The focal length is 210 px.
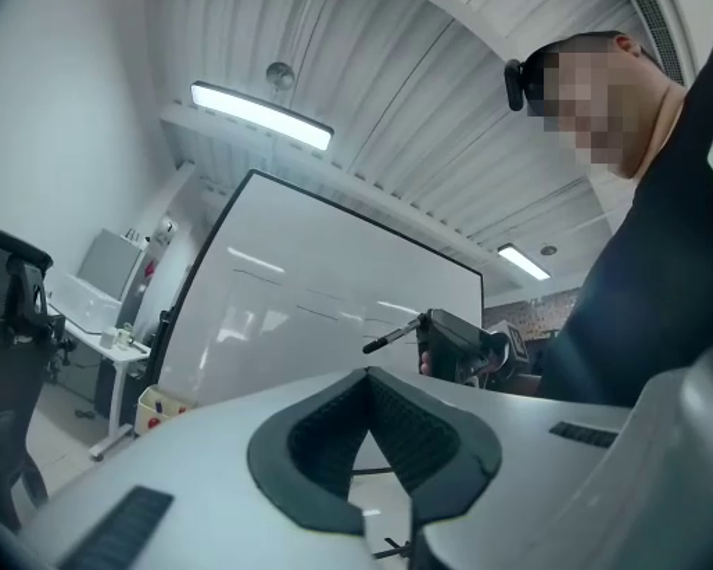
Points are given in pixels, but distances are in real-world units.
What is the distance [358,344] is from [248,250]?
0.473 m

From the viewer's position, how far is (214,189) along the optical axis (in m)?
2.857

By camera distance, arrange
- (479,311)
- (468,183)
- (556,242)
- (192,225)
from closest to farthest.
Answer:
(479,311) → (468,183) → (556,242) → (192,225)

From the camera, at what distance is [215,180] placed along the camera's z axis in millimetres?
2647

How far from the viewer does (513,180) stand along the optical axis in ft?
5.137

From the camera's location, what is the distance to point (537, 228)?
6.571 feet

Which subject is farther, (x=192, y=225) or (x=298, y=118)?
(x=192, y=225)

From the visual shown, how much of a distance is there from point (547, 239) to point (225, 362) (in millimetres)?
3382

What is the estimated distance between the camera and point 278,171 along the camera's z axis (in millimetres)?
2185

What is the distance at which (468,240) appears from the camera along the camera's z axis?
2.738 m

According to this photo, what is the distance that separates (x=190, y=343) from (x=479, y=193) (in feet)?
8.221

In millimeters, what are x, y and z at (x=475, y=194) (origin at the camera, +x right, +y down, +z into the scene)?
(1276, -955, 1908)

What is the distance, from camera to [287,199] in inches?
28.08

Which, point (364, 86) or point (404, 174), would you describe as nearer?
point (364, 86)

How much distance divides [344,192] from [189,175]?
2337mm

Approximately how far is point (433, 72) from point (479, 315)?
5.413ft

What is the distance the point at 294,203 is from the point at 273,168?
6.083ft

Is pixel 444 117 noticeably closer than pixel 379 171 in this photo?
Yes

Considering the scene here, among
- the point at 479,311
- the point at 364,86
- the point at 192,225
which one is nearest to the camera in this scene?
the point at 479,311

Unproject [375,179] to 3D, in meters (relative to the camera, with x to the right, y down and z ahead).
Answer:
(0.198, -1.166, 2.121)

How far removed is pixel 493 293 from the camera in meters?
3.801

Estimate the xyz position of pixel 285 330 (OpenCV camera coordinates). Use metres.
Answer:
(-0.216, 0.141, 0.622)

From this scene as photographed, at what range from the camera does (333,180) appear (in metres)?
2.042
